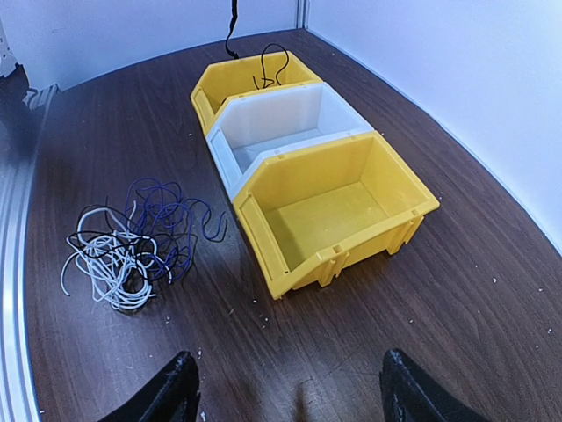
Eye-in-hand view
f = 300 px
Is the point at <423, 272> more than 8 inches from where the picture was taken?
Yes
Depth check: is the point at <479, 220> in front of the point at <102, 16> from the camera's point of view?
Yes
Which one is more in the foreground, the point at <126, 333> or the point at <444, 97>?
point at <126, 333>
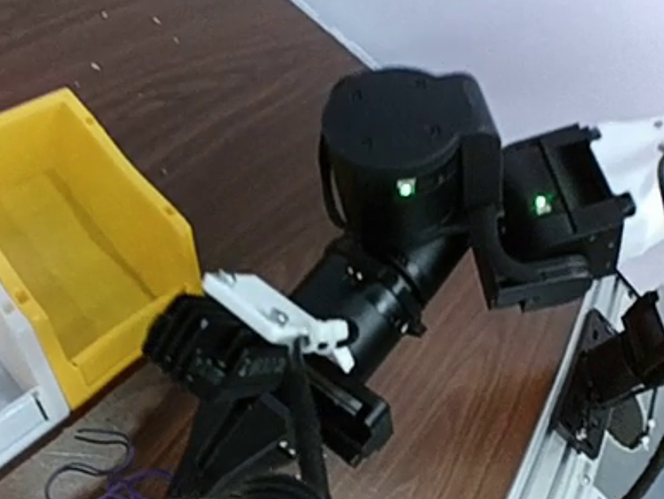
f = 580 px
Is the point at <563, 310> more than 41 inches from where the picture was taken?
No
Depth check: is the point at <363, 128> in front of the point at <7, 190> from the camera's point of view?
Yes
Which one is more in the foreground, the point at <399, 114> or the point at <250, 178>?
point at <399, 114>
